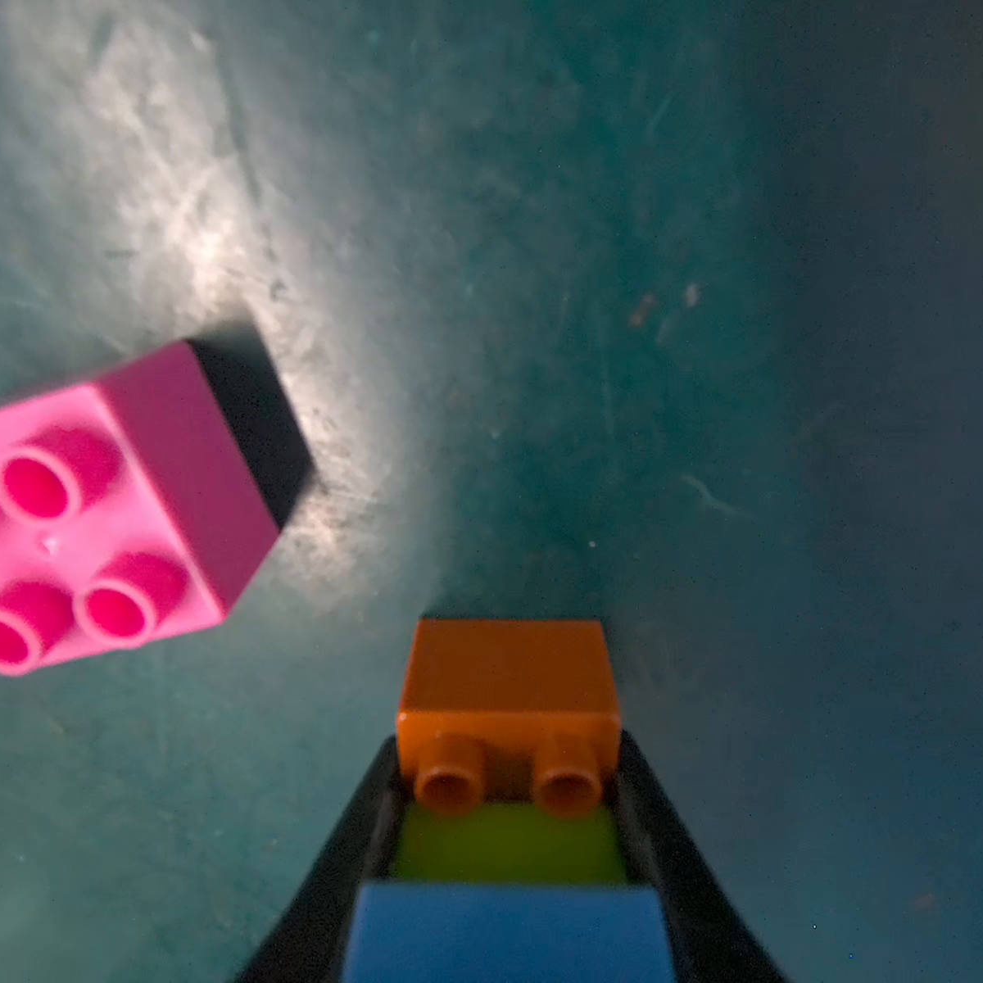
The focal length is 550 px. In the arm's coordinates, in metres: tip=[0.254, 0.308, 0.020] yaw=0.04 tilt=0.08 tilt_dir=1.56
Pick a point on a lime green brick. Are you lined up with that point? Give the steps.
Lime green brick: at (509, 841)
Spot straight below the gripper: (517, 742)
Gap right in the picture ≈ -0.003 m
Gap up in the picture ≈ 0.015 m, ignoring height (the point only appears below the landing spot because of the viewpoint)
Picture right, in the arm's axes = (cos(yaw), sin(yaw)) = (cos(0.04), sin(0.04)) = (0.999, 0.040)
Picture up, in the arm's axes = (-sin(yaw), cos(yaw)) = (-0.040, 0.999)
Move = gap right · picture right + gap up · picture up = -0.003 · (0.999, 0.040) + 0.015 · (-0.040, 0.999) = (-0.004, 0.015) m
New position = tip + move = (0.254, 0.308) + (-0.004, 0.015) = (0.250, 0.323) m
Length of the move = √((-0.004)² + 0.015²) = 0.016 m
Lined up (within 0.02 m)? 0.016 < 0.02, so yes
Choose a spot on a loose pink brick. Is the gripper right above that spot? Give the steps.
Loose pink brick: at (77, 510)
Spot straight below the gripper: (517, 742)
Gap right in the picture ≈ -0.051 m
Gap up in the picture ≈ 0.057 m
Picture right, in the arm's axes = (cos(yaw), sin(yaw)) = (cos(0.04), sin(0.04)) = (0.999, 0.040)
Picture up, in the arm's axes = (-sin(yaw), cos(yaw)) = (-0.040, 0.999)
Move = gap right · picture right + gap up · picture up = -0.051 · (0.999, 0.040) + 0.057 · (-0.040, 0.999) = (-0.053, 0.055) m
New position = tip + move = (0.254, 0.308) + (-0.053, 0.055) = (0.201, 0.363) m
Length of the move = √((-0.053)² + 0.055²) = 0.076 m
Lined up (within 0.02 m)? 0.076 ≥ 0.02, so no
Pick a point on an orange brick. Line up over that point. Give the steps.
Orange brick: at (505, 681)
Spot straight below the gripper: (517, 742)
Gap right in the picture ≈ -0.004 m
Gap up in the picture ≈ 0.028 m
Picture right, in the arm's axes = (cos(yaw), sin(yaw)) = (cos(0.04), sin(0.04)) = (0.999, 0.040)
Picture up, in the arm's axes = (-sin(yaw), cos(yaw)) = (-0.040, 0.999)
Move = gap right · picture right + gap up · picture up = -0.004 · (0.999, 0.040) + 0.028 · (-0.040, 0.999) = (-0.005, 0.028) m
New position = tip + move = (0.254, 0.308) + (-0.005, 0.028) = (0.249, 0.336) m
Length of the move = √((-0.005)² + 0.028²) = 0.028 m
Lined up to begin with (within 0.02 m)? 0.028 ≥ 0.02, so no
